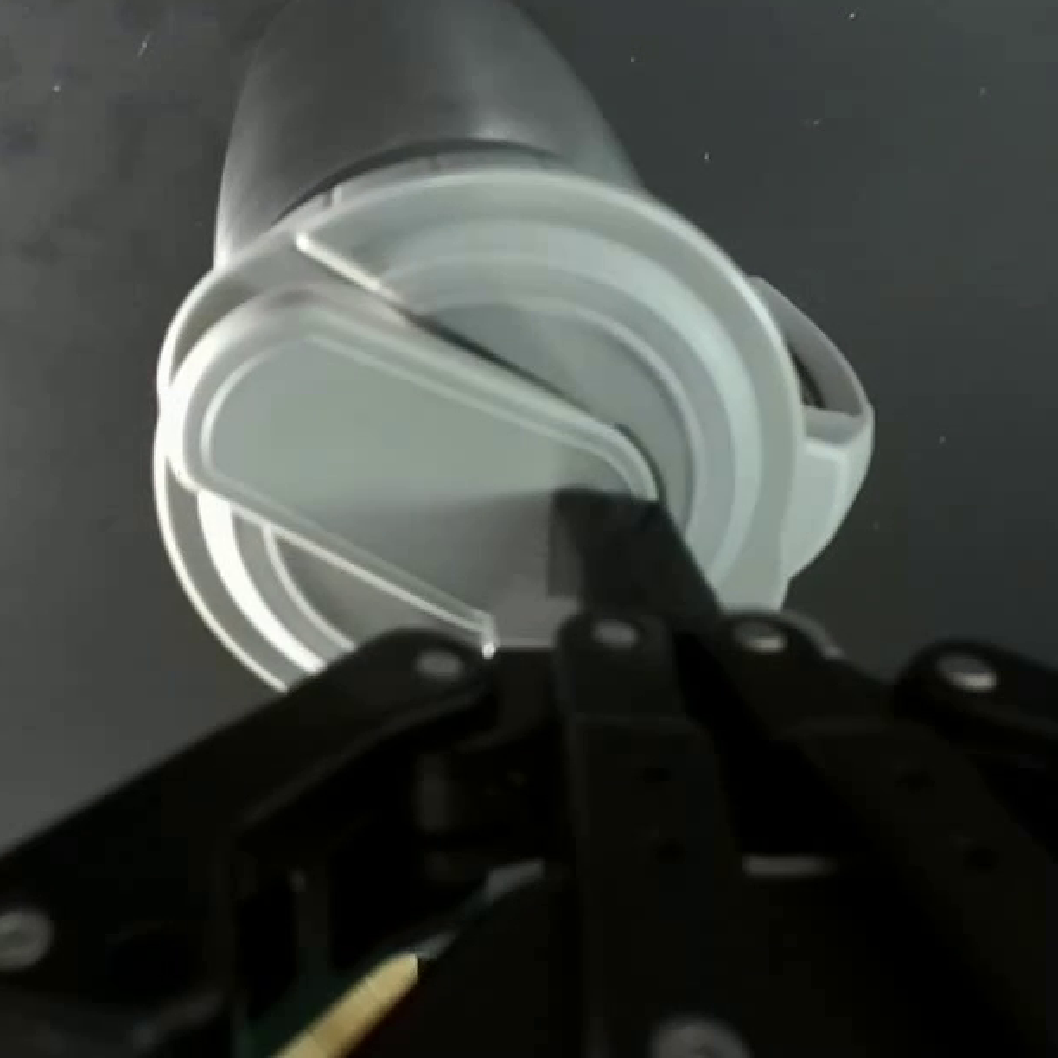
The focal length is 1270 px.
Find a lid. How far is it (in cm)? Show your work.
Position in the image: (486, 343)
Endpoints: (156, 454), (787, 350)
Span in pixels = √((787 − 156)² + (454 − 350)²) = 640 px
Actual span ≈ 8.3 cm
Distance from the camera = focal length × actual span / span in pixels = 1270 × 8.3 / 640 = 16.5 cm
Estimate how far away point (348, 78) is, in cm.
24.0
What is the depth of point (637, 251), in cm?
15.8
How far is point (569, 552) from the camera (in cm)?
15.6
